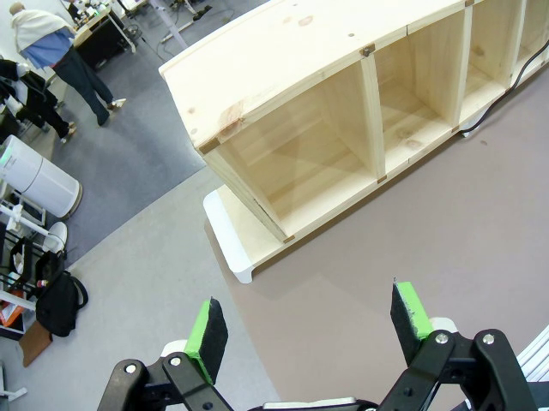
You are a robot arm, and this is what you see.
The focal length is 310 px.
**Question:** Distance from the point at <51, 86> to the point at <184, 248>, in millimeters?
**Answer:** 4966

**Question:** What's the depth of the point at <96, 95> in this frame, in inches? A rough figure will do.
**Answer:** 105

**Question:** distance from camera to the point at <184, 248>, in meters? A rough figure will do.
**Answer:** 1.78

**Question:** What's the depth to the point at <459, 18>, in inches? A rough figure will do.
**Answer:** 12

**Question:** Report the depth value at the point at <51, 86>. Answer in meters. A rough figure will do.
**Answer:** 4.28

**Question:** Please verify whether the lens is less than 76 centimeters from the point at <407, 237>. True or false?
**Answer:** true

